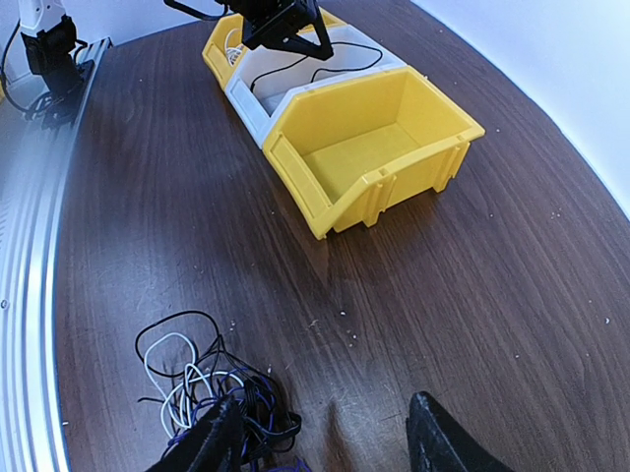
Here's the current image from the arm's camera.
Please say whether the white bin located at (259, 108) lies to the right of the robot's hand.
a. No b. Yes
a
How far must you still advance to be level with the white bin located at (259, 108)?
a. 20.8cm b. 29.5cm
b
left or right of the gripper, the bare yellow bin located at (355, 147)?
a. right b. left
a
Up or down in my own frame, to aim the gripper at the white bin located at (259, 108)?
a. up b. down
a
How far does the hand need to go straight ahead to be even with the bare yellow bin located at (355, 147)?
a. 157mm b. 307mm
b
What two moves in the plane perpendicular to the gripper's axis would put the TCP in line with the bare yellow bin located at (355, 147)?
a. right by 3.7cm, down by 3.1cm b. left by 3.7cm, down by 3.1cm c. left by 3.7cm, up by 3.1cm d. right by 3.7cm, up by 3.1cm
d
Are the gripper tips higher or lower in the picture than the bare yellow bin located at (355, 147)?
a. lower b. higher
a
